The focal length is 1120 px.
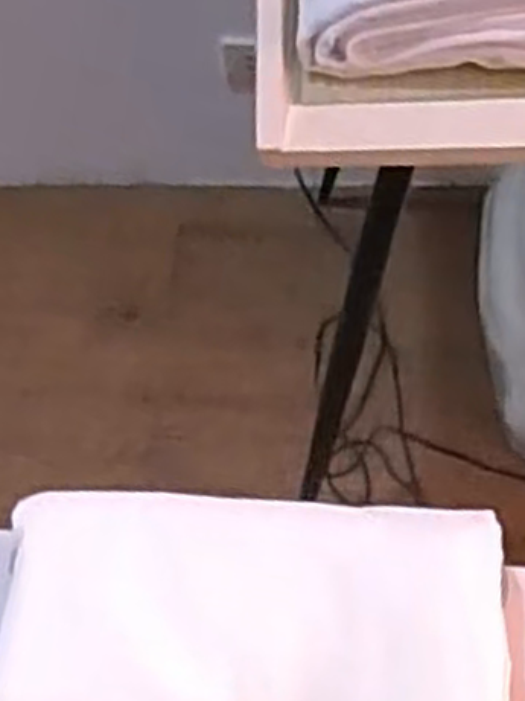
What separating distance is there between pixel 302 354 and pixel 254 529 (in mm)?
957

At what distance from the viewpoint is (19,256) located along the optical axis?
1.645m

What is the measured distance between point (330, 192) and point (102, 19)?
0.425 meters

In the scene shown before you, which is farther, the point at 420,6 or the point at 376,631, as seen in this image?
the point at 420,6

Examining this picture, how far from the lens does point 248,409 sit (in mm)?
1514

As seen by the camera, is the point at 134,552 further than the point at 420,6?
No

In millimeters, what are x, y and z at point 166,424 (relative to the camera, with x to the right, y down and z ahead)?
(-126, 100, 1517)

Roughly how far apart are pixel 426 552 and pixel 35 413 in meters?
1.033

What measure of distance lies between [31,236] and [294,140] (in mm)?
949

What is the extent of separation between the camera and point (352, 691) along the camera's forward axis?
55.3 centimetres

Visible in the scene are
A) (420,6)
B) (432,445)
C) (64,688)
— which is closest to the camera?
(64,688)

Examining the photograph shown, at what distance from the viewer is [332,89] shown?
2.581ft

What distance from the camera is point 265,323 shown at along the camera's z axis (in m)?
1.577

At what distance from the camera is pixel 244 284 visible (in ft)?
5.274

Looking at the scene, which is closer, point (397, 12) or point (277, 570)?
point (277, 570)

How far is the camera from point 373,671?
55.4 centimetres

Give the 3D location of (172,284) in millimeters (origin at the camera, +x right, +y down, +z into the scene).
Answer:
(-124, -92, 1619)

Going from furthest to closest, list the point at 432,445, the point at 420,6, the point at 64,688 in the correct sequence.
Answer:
the point at 432,445, the point at 420,6, the point at 64,688

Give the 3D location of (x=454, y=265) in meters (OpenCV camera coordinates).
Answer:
(0.274, -0.120, 1.590)

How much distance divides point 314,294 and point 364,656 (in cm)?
105.2

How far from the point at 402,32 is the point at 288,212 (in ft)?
2.914

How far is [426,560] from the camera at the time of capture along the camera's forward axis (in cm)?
57.3

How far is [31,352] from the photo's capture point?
1.580 meters
